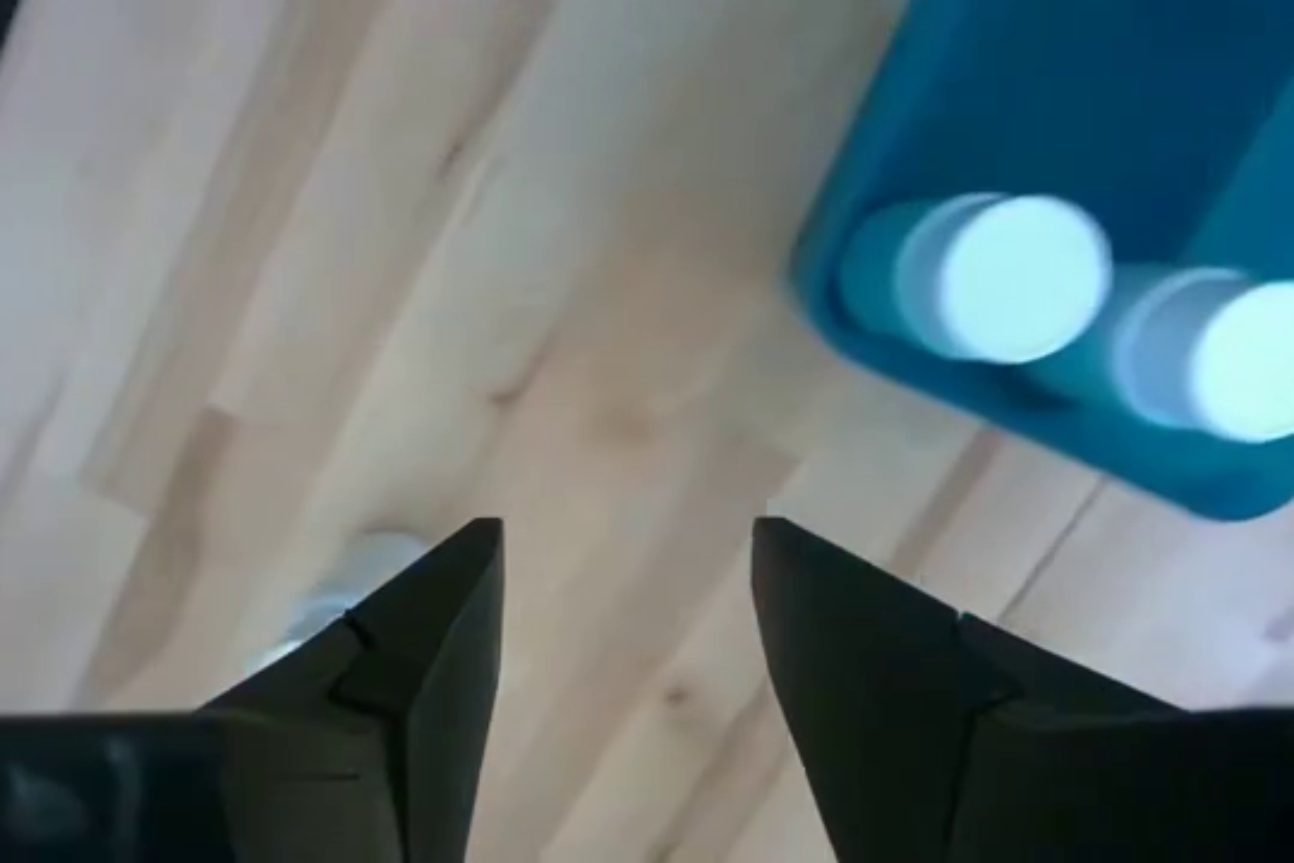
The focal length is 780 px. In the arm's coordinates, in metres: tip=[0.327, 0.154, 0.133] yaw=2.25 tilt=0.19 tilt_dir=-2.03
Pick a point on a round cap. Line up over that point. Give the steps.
Round cap: pixel (1264, 370)
Where the gripper would land: (641, 401)
Offset right in the image ≈ 0.135 m
Offset up in the image ≈ 0.019 m
Image right, in the arm's axes = (cos(yaw), sin(yaw)) = (cos(2.25), sin(2.25)) = (-0.628, 0.778)
Image up, in the arm's axes = (-sin(yaw), cos(yaw)) = (-0.778, -0.628)
Move = offset right · image right + offset up · image up = 0.135 · (-0.628, 0.778) + 0.019 · (-0.778, -0.628) = (-0.100, 0.093) m
Goal = tip + move = (0.327, 0.154) + (-0.100, 0.093) = (0.227, 0.247) m
Distance to move = √((-0.100)² + 0.093²) = 0.137 m
Lined up before the move (within 0.02 m)? 0.137 ≥ 0.02, so no
